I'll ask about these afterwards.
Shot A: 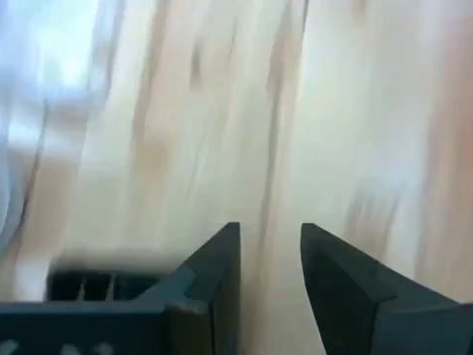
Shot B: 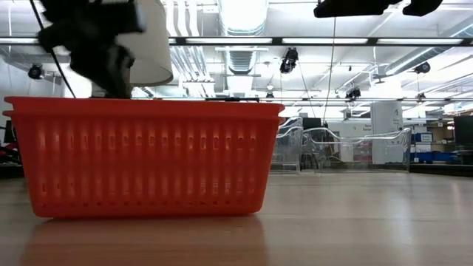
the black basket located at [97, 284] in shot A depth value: 0.19 metres
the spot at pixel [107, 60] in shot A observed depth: 0.29 metres
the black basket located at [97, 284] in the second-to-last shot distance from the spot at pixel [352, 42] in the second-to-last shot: 0.24 metres
